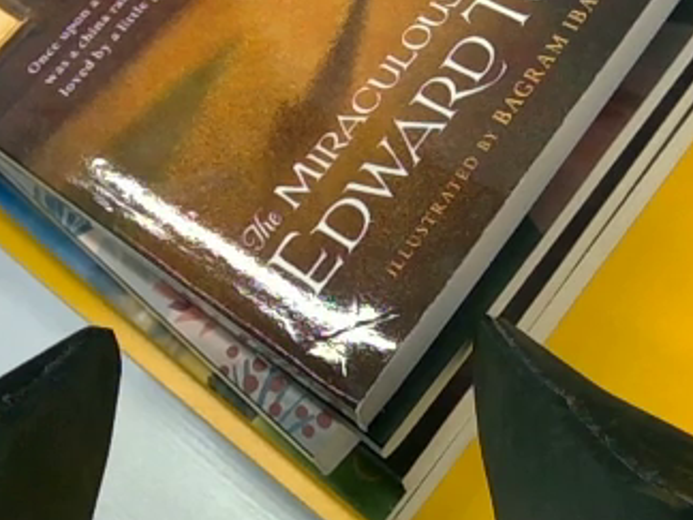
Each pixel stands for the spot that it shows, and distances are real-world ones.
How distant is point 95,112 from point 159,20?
0.074ft

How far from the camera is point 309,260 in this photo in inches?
5.62

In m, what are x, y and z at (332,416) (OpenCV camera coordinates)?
(-0.003, 0.028, 0.154)

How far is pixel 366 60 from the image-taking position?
153mm

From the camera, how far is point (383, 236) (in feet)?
0.47

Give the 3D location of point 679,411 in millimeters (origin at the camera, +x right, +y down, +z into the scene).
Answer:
(85, 39, 219)

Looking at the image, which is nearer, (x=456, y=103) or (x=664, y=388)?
(x=456, y=103)

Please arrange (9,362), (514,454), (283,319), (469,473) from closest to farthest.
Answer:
(514,454)
(283,319)
(469,473)
(9,362)

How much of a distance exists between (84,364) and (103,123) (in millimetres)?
53

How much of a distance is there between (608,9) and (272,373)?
0.09 metres

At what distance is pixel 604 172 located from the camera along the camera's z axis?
0.535ft

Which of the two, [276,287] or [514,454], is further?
[276,287]

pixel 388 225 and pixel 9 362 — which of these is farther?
pixel 9 362

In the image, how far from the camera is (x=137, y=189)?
0.502 ft

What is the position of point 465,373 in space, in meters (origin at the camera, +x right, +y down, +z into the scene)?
(0.024, 0.023, 0.174)

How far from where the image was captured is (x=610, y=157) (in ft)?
0.53

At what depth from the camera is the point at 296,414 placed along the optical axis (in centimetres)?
15.9

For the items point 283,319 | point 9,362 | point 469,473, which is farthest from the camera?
point 9,362

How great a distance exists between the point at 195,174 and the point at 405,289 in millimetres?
44

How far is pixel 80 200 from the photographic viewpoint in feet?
0.51

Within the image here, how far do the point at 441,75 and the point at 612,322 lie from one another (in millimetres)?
109

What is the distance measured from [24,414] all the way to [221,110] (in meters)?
0.07

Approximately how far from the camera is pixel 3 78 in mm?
167
